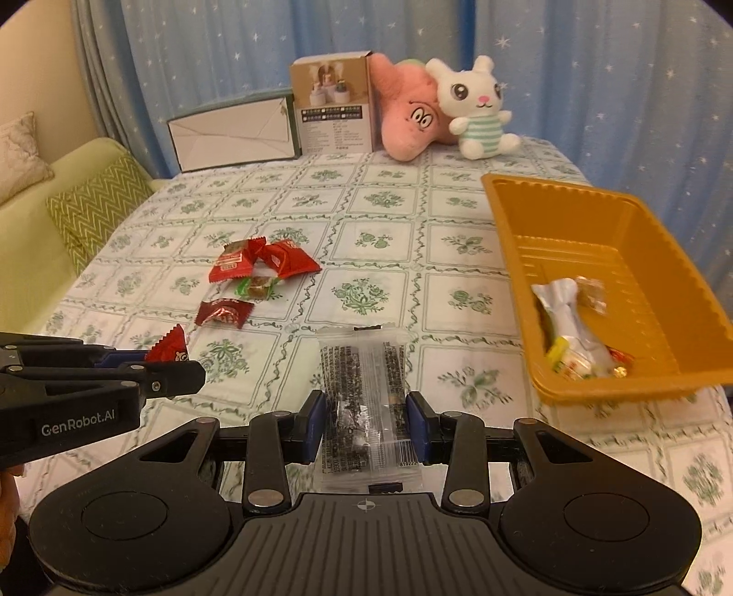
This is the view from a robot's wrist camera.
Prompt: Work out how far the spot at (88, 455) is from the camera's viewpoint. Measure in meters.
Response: 0.204 m

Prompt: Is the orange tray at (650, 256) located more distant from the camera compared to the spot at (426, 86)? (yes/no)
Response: No

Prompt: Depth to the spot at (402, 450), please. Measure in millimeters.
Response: 127 mm

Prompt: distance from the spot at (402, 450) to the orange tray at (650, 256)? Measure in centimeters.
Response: 34.5 cm

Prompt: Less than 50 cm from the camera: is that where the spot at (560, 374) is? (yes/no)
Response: Yes

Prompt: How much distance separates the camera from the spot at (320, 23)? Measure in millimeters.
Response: 640 mm

